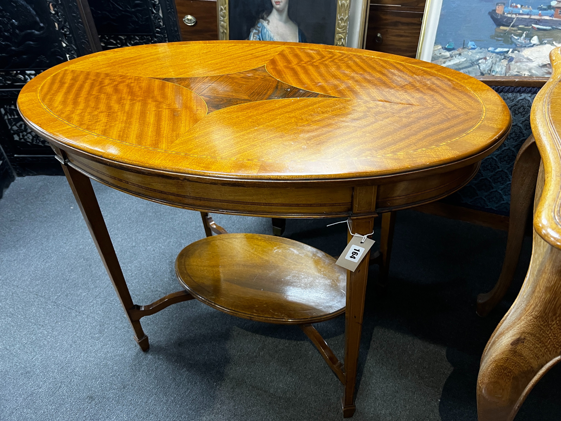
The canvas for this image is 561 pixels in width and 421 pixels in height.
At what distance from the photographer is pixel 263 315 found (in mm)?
1040

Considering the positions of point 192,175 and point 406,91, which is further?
point 406,91

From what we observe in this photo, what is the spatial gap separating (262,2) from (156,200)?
4.80 feet

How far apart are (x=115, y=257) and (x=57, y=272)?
592 mm

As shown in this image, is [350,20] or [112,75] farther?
[350,20]

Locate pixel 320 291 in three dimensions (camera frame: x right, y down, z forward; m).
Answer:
(0.12, 0.24, 1.13)

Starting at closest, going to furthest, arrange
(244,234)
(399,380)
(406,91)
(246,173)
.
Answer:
(246,173), (406,91), (399,380), (244,234)

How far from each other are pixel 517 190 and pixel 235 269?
2.77 ft

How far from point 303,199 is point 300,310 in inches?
20.0

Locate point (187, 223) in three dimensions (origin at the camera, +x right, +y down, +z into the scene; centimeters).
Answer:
(-43, 6, 177)

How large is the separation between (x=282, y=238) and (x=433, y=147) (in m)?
0.78

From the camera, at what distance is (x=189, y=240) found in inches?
65.2

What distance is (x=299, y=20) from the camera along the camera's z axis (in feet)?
5.80

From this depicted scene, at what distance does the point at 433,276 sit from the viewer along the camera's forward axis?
4.65ft

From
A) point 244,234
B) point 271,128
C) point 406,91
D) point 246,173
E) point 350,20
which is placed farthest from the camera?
point 350,20

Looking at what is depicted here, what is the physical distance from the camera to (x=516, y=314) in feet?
1.54

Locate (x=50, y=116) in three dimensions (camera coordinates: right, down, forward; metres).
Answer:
(-0.49, -0.20, 0.81)

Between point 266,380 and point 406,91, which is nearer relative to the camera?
point 406,91

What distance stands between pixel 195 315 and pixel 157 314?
130 mm

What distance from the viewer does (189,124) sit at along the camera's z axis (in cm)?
77

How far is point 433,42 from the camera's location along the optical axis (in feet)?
5.17

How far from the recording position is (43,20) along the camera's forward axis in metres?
1.81

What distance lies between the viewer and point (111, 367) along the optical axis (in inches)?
44.7
